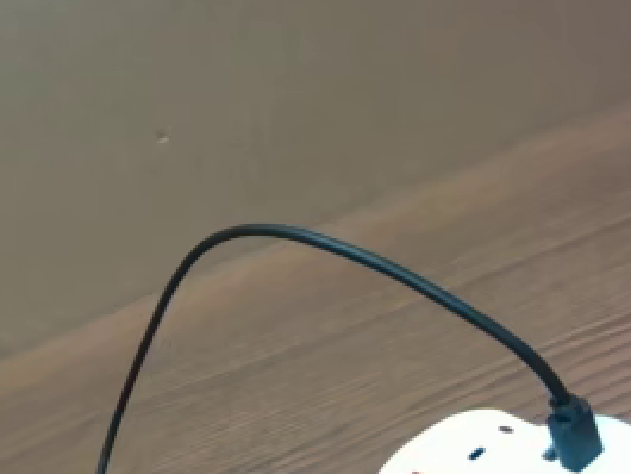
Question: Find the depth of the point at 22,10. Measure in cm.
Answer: Around 54.4 cm.

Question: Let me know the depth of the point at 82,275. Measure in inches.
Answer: Close to 24.3 in.

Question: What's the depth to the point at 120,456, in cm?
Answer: Around 44.0 cm.

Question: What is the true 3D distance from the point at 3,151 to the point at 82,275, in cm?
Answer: I get 11.9 cm.

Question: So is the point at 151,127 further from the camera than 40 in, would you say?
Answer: No

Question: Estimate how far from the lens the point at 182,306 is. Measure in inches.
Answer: About 23.4 in from the camera.

